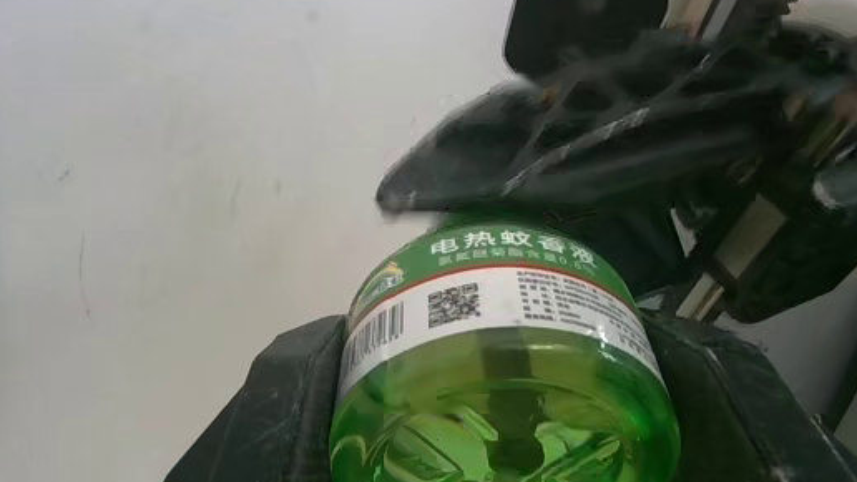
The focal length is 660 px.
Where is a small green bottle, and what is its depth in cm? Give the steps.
Position in the image: (505, 431)
Edge pixels: (339, 392), (665, 392)
Size in the image = 665 - 339 = 326 px
Physical size ≈ 3.7 cm
Distance from the camera = focal length · physical size / size in the image = 660 · 3.7 / 326 = 7.5 cm
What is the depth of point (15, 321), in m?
0.271
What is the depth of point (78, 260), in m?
0.287
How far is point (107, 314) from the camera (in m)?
0.310
